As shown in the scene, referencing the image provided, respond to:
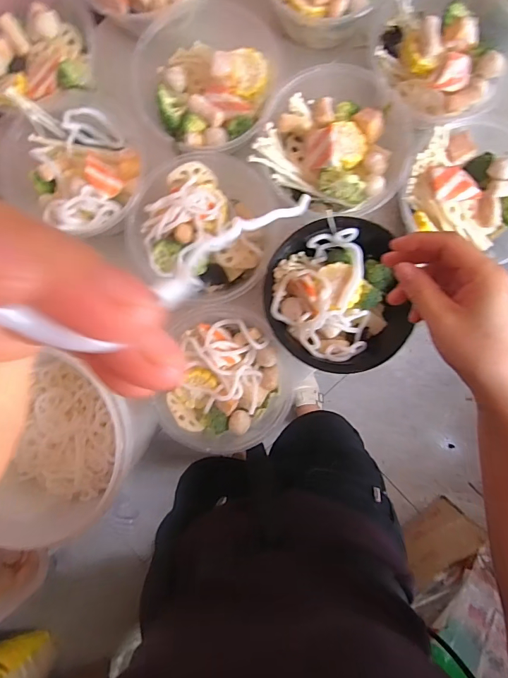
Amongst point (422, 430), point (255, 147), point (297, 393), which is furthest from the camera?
point (422, 430)

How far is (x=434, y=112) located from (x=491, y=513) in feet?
1.417

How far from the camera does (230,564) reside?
14.73 inches

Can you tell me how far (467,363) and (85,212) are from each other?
0.429m

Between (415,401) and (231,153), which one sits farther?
(415,401)

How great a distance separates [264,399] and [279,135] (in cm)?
30.5

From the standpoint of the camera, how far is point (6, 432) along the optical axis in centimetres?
13.8

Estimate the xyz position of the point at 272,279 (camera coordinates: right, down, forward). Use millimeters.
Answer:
(21, -66, 454)

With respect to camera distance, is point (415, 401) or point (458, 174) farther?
point (415, 401)

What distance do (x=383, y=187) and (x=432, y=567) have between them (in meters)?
1.040

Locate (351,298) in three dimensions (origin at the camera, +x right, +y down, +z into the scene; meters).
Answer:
(0.109, -0.045, 0.460)

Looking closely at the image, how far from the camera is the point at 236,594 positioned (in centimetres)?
33.6

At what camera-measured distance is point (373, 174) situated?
46.1cm

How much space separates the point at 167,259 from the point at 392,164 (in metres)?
0.279

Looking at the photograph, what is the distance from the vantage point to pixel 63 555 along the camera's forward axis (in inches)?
56.82

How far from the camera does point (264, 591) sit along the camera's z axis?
33.8 cm

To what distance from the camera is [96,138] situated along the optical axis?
494 millimetres

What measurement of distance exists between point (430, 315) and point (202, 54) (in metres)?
0.419

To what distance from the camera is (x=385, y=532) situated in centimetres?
45.9

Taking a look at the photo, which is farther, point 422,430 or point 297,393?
point 422,430

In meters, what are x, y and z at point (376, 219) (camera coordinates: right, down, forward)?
(0.158, -0.154, 0.529)

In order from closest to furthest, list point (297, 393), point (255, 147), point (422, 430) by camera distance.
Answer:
point (255, 147), point (297, 393), point (422, 430)

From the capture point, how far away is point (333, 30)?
48.6 centimetres
